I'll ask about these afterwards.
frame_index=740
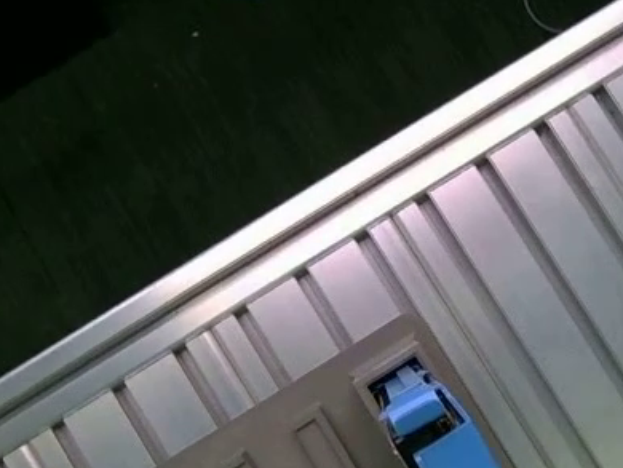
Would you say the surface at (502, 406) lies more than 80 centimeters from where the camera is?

no

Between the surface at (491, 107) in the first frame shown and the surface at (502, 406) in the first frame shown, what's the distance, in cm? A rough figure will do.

17 centimeters

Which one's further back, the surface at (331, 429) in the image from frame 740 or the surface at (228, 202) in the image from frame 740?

the surface at (228, 202) in the image from frame 740

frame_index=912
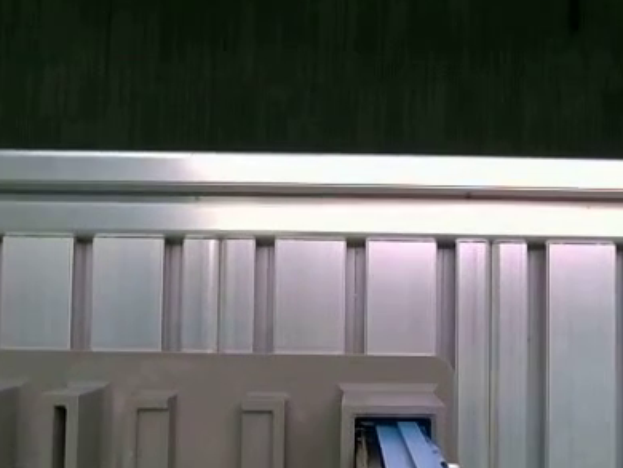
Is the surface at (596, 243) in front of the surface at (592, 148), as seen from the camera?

yes

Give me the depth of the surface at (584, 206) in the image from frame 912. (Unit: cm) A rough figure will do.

27 centimeters

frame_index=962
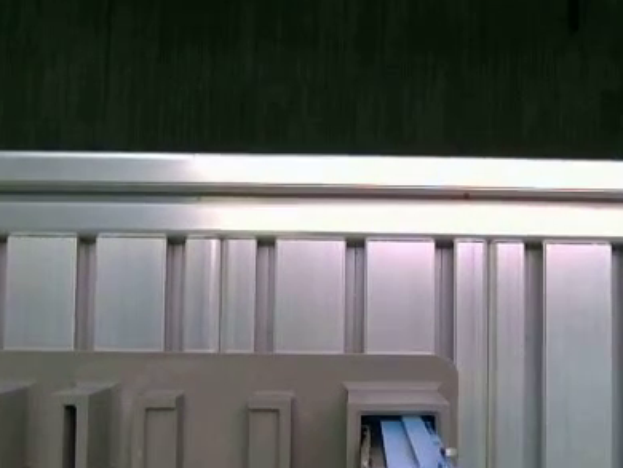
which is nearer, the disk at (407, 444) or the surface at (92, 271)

the disk at (407, 444)

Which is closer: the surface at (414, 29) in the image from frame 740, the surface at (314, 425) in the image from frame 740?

the surface at (314, 425) in the image from frame 740

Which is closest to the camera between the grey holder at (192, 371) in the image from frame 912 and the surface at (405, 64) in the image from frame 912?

the grey holder at (192, 371) in the image from frame 912

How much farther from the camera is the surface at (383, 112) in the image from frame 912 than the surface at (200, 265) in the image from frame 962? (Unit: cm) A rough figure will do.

83 centimeters

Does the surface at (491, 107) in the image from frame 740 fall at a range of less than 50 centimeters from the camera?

yes

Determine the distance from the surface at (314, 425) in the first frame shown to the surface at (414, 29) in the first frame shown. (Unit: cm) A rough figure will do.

104 centimeters

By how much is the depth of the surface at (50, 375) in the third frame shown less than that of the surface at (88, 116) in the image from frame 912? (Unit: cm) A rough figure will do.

88 centimeters

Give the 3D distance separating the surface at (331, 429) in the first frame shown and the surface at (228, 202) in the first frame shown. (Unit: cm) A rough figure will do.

91 centimeters

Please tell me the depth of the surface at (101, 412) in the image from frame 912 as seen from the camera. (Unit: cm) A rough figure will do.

26 centimeters

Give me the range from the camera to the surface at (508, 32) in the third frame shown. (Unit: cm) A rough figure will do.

113 centimeters

